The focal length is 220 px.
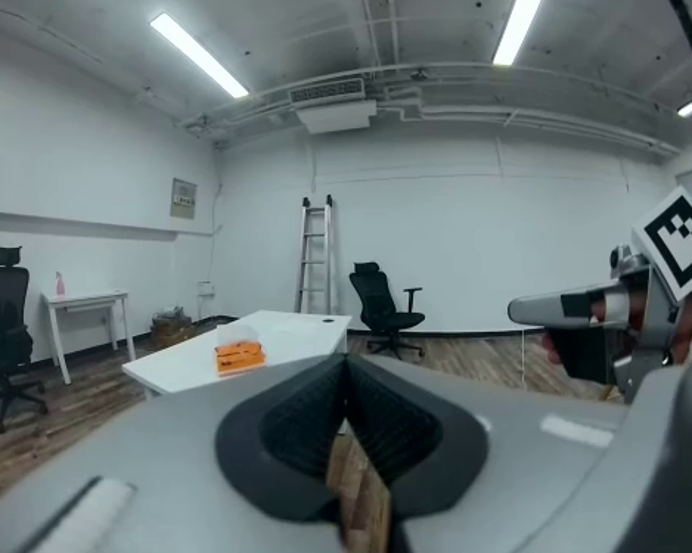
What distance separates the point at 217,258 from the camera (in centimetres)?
293.2

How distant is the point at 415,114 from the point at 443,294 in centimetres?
208.2

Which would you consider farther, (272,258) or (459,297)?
(272,258)

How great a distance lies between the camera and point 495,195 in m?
2.219

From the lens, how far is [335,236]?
262.2cm

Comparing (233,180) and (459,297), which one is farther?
(233,180)

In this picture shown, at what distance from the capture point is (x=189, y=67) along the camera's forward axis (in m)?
1.373

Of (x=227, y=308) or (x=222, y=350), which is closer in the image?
(x=222, y=350)

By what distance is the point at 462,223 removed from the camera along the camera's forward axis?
2.331 m

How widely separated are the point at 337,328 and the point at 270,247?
2094mm

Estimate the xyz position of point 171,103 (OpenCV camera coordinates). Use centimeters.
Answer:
(-187.1, -178.6, 158.8)

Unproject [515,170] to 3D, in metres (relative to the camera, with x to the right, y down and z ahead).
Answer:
(2.051, -1.222, 2.125)

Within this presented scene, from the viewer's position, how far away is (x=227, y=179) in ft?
9.230

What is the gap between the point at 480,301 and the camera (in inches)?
93.93

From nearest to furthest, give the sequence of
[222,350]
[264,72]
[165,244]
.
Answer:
[222,350]
[264,72]
[165,244]

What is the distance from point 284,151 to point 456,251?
2524mm

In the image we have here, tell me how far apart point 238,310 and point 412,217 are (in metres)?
2.591

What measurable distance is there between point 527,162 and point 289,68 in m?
2.993

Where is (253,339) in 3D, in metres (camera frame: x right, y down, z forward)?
(-0.279, 0.196, 0.645)

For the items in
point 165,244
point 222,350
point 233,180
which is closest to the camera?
point 222,350

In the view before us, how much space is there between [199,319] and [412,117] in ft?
12.117

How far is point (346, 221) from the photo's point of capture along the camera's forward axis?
258.4 centimetres

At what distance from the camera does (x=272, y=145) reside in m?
2.659
